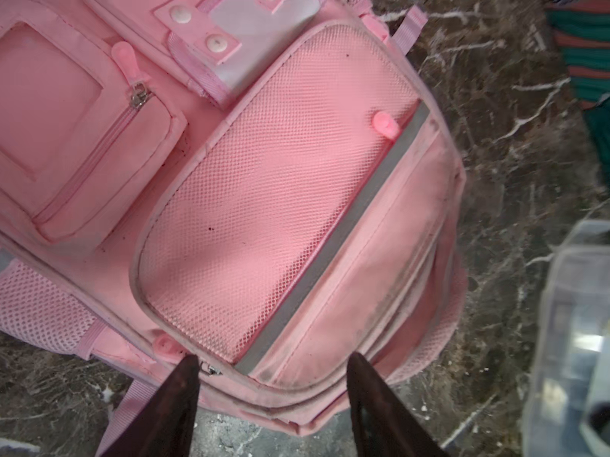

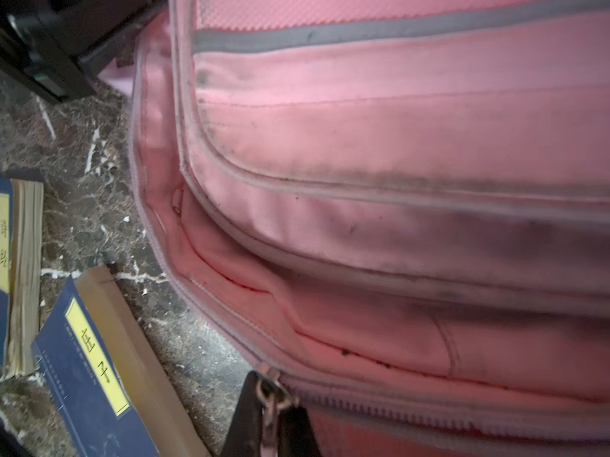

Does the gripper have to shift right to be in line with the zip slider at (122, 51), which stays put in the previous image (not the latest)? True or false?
false
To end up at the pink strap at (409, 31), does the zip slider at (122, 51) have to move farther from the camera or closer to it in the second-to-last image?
farther
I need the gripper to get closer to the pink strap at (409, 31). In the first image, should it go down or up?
up
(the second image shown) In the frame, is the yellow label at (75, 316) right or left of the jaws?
left
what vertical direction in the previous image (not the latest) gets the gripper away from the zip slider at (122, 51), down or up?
down
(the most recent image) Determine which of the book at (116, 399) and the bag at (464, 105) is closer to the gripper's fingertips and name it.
the bag
